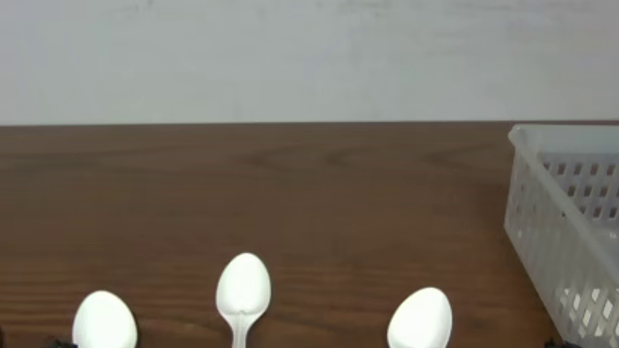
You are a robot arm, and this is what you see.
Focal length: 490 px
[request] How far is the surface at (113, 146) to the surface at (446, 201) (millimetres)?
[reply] Roughly 373 mm.
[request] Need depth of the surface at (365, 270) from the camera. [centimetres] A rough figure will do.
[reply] Roughly 37 cm.
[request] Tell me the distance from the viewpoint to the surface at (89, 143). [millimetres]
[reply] Roughly 566 mm.
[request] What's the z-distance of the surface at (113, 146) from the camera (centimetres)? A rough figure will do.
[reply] Roughly 56 cm.
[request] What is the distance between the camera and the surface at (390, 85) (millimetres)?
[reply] Roughly 597 mm.
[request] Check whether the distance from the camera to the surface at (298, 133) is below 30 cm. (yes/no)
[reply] No.
